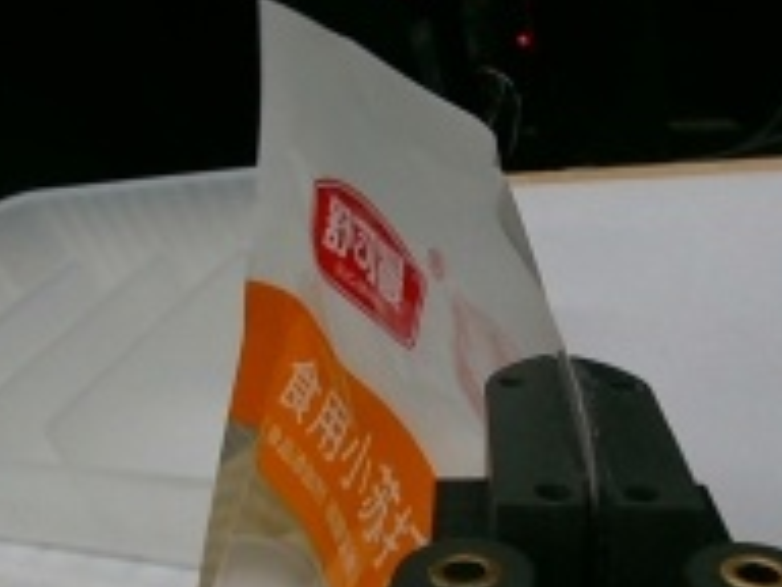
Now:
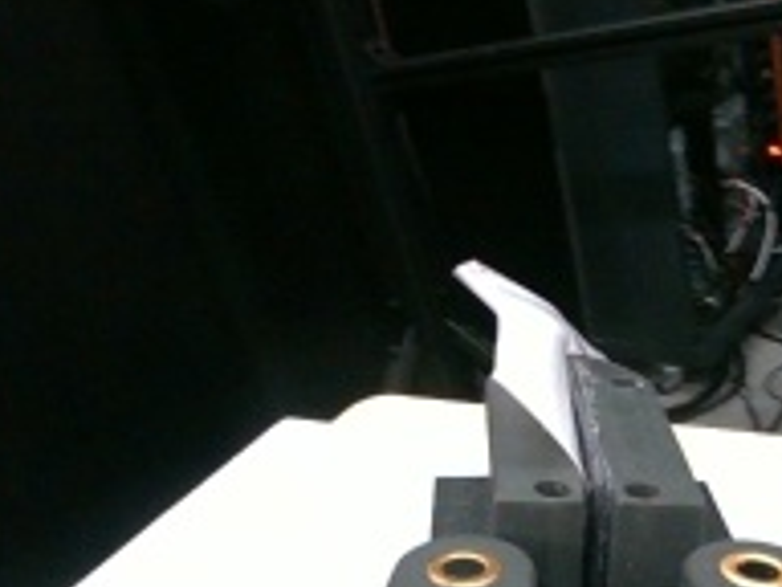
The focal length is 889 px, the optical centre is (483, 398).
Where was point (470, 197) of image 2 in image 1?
[226, 83]
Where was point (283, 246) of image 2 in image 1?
[40, 131]
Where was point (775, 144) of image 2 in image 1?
[523, 34]
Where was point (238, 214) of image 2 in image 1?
out of view
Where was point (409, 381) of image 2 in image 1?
hidden
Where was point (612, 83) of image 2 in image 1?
out of view
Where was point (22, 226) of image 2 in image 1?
out of view
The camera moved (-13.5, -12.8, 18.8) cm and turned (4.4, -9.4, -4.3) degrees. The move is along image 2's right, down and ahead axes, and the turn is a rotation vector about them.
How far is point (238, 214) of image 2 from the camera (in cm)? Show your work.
Match in image 1: out of view, so can't triangulate
Estimated depth ≈ 130.0 cm
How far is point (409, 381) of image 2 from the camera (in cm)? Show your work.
Match in image 1: hidden, so can't triangulate
Estimated depth ≈ 158.3 cm
